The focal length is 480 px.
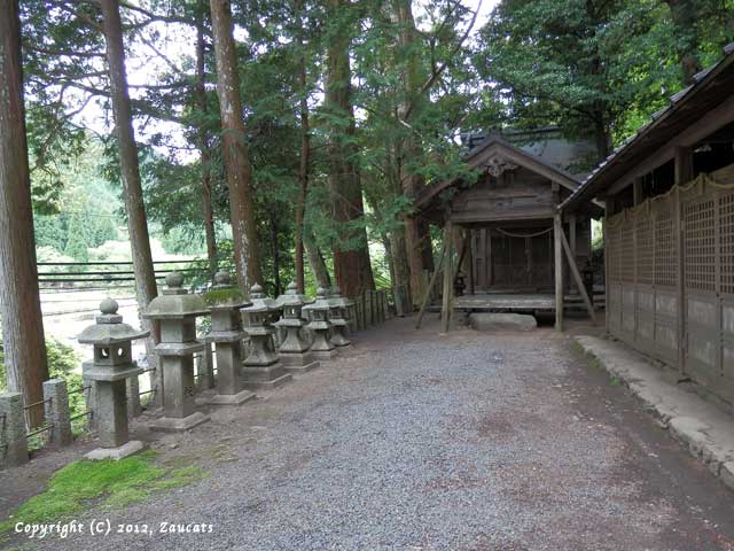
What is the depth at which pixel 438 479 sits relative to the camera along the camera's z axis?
380cm

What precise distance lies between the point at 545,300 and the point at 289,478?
9679mm

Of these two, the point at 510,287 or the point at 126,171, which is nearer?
the point at 126,171

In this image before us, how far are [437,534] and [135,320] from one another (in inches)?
891

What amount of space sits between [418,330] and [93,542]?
9.63 meters

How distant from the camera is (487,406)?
18.6 ft

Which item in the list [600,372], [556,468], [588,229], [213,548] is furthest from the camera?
[588,229]

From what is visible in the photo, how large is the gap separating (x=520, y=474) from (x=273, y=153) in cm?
972

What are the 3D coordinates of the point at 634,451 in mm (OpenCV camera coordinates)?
(2388, 1570, 4277)

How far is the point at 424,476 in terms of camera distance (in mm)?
3854

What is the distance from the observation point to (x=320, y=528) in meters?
3.17

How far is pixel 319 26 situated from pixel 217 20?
2655 millimetres

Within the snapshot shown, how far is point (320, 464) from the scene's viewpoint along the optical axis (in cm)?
424

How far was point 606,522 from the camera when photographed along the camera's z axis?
122 inches

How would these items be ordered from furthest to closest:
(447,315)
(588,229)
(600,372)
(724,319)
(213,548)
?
(588,229) > (447,315) > (600,372) > (724,319) > (213,548)

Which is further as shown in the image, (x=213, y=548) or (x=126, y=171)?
(x=126, y=171)

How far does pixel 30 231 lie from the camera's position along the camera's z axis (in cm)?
725

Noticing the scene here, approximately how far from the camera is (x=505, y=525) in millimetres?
3117

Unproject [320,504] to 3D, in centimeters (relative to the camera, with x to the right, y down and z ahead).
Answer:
(-34, 167, 350)

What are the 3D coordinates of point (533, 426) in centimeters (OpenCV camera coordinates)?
(173, 156, 498)

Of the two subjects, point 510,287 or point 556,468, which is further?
point 510,287

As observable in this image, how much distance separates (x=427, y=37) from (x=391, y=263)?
9.89 meters

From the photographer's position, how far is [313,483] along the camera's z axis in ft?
12.6
